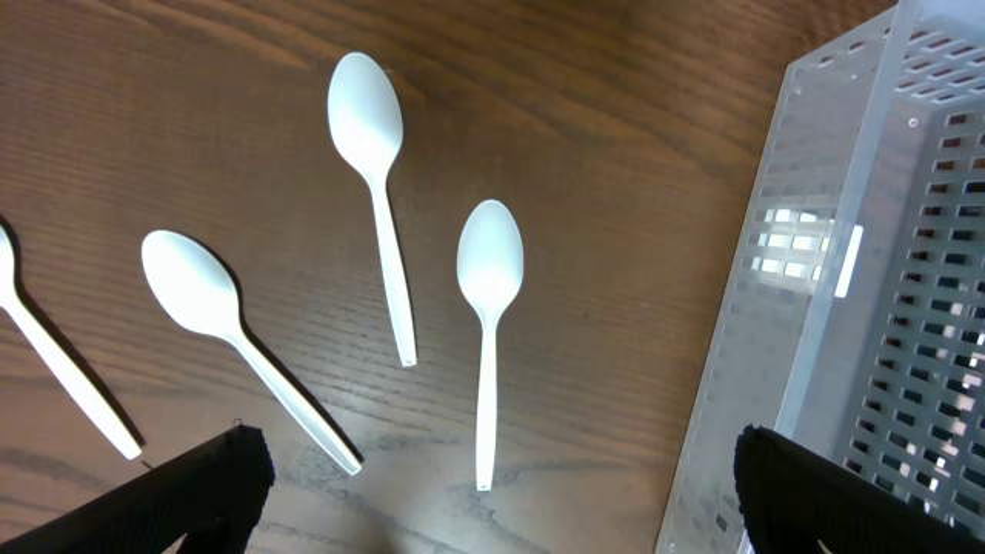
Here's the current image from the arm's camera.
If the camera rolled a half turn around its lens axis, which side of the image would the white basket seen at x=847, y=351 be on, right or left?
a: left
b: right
a
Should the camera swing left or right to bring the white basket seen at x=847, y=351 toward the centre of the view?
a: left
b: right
b
